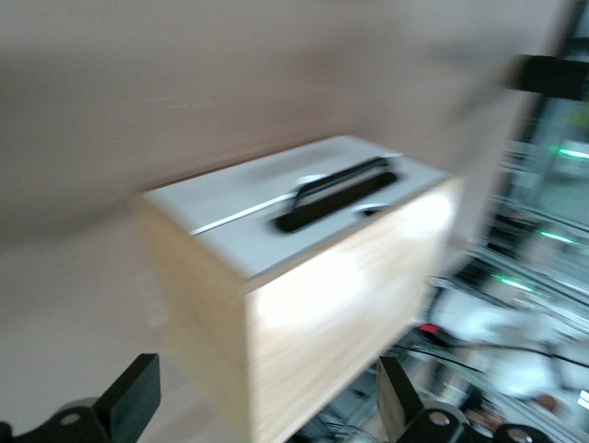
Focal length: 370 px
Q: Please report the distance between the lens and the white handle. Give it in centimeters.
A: not in frame
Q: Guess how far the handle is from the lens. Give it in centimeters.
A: 39.9cm
